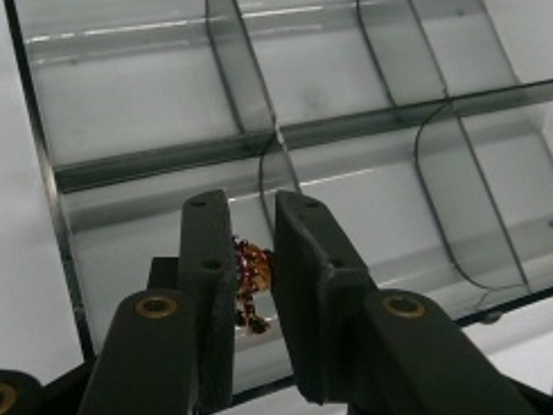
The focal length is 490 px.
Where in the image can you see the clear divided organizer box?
(77, 298)

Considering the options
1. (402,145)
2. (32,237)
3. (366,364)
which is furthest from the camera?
(402,145)

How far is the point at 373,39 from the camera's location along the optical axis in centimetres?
18.4

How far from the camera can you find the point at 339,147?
168 mm

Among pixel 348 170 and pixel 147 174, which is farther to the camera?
pixel 348 170

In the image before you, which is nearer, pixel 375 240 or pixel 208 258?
pixel 208 258

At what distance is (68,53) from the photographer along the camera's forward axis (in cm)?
14.8

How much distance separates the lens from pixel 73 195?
5.34 inches

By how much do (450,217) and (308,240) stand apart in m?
0.094

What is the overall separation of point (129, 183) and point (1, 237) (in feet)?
0.128

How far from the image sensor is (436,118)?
16.5 cm

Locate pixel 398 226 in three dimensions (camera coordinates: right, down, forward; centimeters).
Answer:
(4.0, 0.7, 16.9)

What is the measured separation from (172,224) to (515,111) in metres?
0.134

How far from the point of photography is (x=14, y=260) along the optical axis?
0.417 feet

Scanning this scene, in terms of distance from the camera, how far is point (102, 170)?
5.12 inches

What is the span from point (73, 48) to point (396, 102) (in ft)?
0.363

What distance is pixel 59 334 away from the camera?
0.125m

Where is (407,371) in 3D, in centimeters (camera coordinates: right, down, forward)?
(1.6, 2.1, 6.3)

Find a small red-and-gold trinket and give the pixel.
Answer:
[251, 285]
